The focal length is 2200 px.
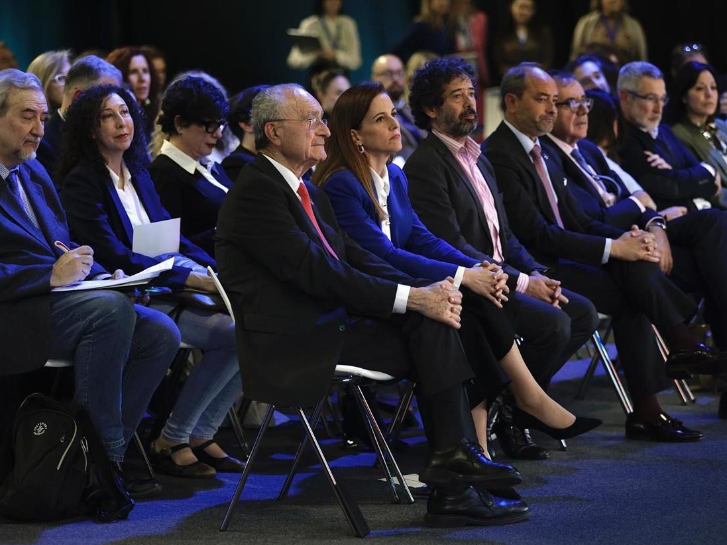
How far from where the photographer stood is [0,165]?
7275 mm

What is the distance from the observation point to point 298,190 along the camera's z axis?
715cm

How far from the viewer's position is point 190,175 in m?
9.11

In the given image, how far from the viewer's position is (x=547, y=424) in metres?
7.80

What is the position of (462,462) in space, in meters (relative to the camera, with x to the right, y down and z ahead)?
(0.30, 0.57, 6.65)

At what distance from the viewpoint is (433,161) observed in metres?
8.79

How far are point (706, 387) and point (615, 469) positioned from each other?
10.3 ft

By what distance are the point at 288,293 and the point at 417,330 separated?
1.37 feet

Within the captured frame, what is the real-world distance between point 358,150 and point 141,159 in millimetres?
1048

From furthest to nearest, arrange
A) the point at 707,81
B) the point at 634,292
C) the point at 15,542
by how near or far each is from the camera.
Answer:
the point at 707,81 > the point at 634,292 > the point at 15,542

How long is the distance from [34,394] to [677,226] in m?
3.92

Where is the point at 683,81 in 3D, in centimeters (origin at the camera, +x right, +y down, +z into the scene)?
(176, -105, 1213)

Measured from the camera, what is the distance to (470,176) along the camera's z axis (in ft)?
29.4

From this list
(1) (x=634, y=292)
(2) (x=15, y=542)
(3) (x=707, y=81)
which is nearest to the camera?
(2) (x=15, y=542)

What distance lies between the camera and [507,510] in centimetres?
673

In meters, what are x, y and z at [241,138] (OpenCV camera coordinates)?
(-0.58, -0.64, 10.45)

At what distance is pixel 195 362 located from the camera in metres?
10.0

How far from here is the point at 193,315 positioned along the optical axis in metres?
8.21

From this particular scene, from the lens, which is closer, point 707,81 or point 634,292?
point 634,292

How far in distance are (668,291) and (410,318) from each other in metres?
2.58

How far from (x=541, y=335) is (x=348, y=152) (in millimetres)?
999

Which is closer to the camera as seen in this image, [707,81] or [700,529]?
[700,529]
